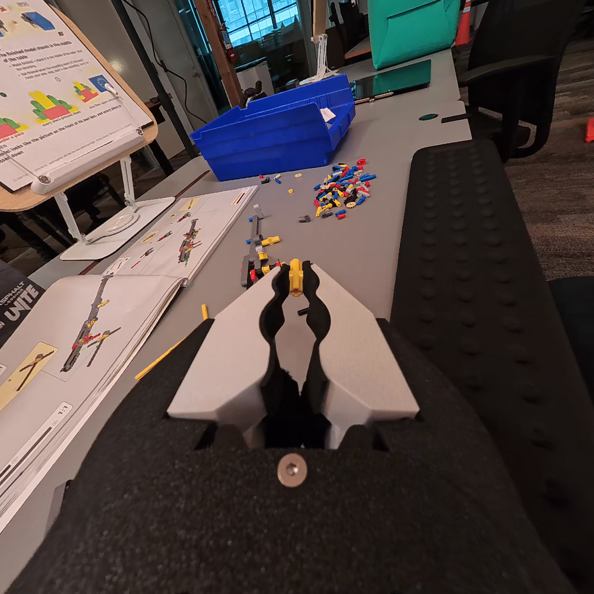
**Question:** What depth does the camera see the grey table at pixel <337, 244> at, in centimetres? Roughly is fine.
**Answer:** Approximately 29 centimetres

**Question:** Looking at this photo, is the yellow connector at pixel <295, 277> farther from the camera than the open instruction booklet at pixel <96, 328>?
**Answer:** Nope

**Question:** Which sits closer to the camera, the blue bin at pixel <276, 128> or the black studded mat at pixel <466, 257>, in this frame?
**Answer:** The black studded mat

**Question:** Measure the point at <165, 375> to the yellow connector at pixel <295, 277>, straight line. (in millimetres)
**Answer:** Approximately 81 millimetres

